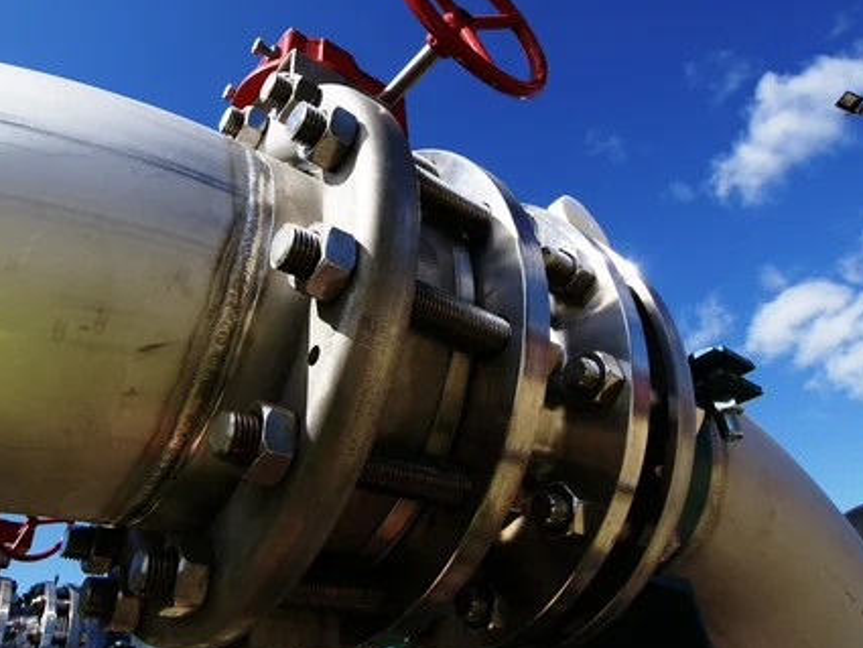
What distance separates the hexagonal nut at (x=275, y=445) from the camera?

Approx. 47.9 cm.

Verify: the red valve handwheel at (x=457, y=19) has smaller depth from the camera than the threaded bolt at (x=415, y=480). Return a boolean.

False

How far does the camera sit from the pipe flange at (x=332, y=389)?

Approx. 48.3 cm.

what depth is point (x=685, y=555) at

Approx. 79.0 cm.

